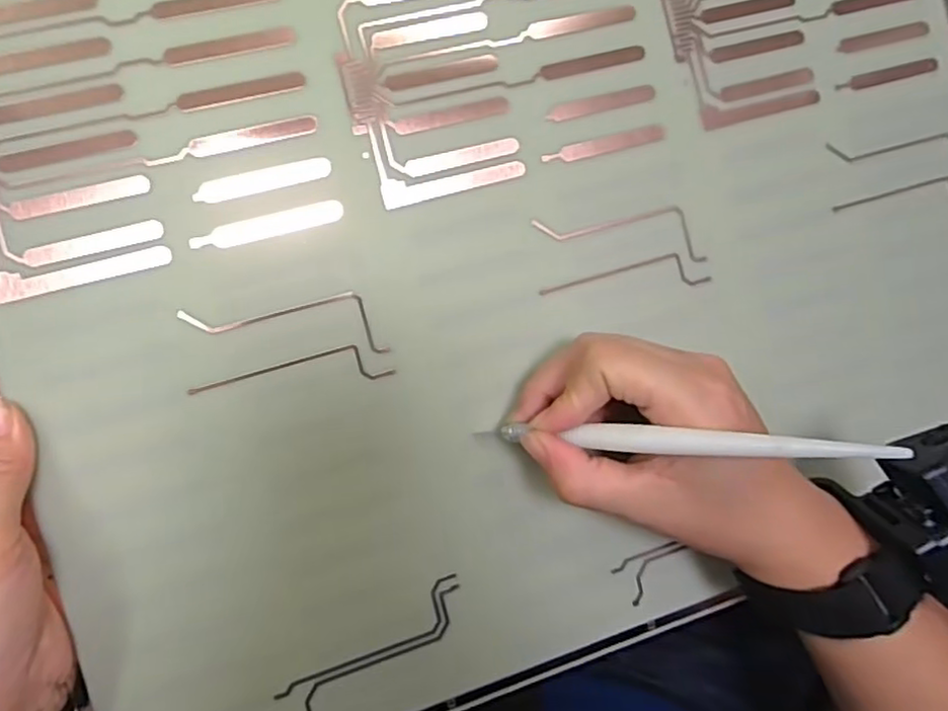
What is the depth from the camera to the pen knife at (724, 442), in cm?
24.2
